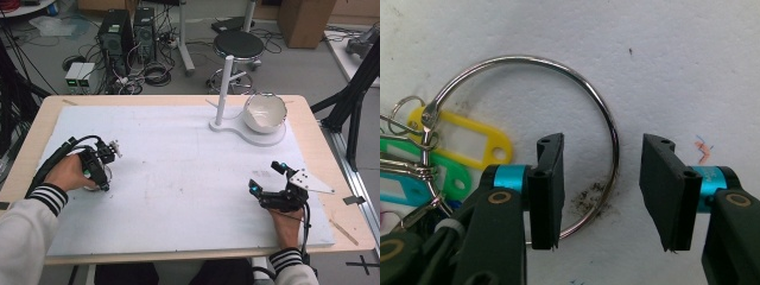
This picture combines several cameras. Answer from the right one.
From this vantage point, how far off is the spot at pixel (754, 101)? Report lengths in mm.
approximately 107 mm
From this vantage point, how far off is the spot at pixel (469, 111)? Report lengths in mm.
approximately 116 mm
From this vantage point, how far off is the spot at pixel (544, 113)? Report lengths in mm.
approximately 114 mm
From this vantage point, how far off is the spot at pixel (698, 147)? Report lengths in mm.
approximately 114 mm
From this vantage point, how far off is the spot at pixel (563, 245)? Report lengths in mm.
approximately 133 mm
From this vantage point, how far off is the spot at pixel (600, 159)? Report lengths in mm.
approximately 118 mm
